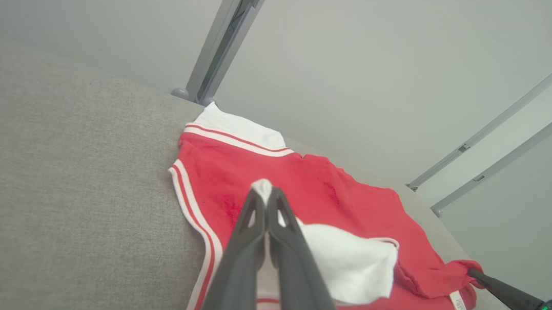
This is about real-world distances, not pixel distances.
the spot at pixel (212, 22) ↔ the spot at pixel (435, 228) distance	64.4 cm.
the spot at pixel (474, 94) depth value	84.1 cm.
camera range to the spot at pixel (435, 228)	54.4 cm.
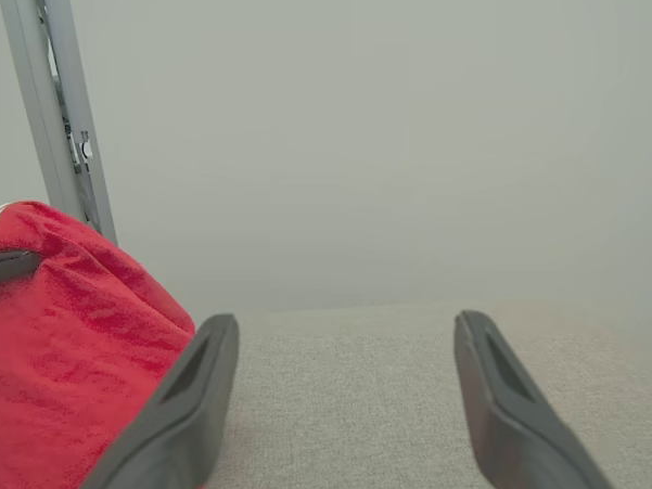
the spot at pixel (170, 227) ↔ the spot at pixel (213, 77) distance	20.8 cm.
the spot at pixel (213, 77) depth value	68.6 cm.
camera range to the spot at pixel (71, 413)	24.1 cm.
